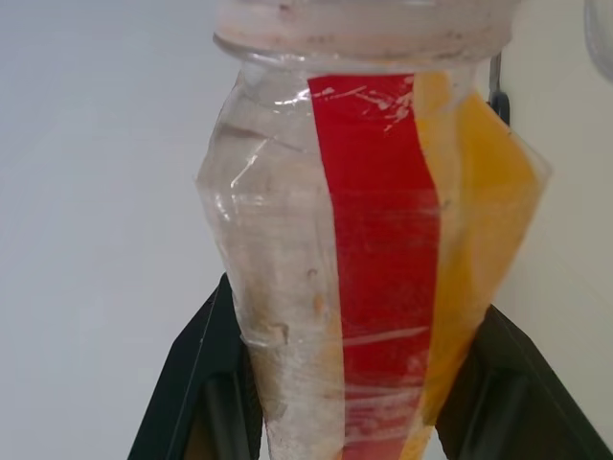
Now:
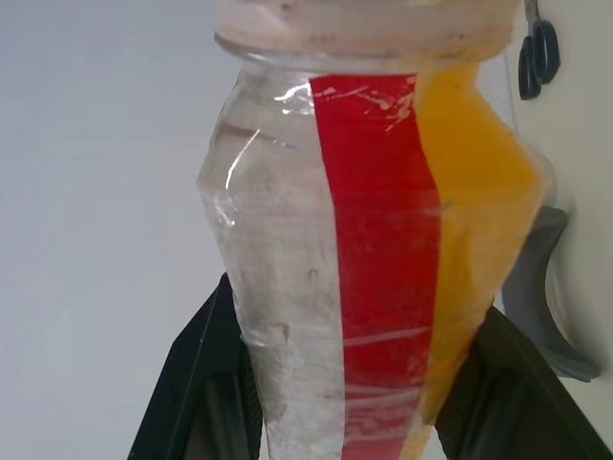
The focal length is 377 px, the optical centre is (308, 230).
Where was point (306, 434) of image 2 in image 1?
moved
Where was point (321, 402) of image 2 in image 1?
moved
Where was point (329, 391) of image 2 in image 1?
moved
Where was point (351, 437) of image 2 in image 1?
moved
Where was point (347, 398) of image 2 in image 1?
moved
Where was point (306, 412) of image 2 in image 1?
moved
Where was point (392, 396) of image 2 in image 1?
on the gripper
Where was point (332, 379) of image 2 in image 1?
moved
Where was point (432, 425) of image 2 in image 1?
on the gripper
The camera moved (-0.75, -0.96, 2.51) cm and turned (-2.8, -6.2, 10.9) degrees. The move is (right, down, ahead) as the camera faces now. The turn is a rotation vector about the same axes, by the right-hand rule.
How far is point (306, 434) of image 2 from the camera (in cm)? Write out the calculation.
Match in image 1: it moved, so can't triangulate
Depth ≈ 7.1 cm
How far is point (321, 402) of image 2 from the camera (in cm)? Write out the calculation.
Match in image 1: it moved, so can't triangulate
Depth ≈ 6.6 cm
